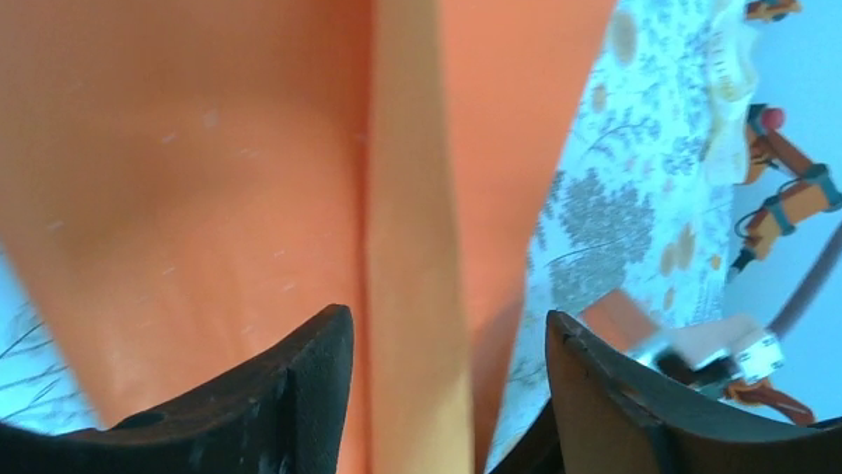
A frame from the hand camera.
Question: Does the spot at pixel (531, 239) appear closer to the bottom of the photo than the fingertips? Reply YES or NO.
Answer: NO.

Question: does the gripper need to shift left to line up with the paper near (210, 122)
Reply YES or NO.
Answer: YES

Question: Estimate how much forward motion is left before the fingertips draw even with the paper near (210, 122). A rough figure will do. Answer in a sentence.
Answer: The approach-axis offset between the TCP and the paper near (210, 122) is 0.08 meters.

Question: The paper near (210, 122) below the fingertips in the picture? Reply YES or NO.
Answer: NO.

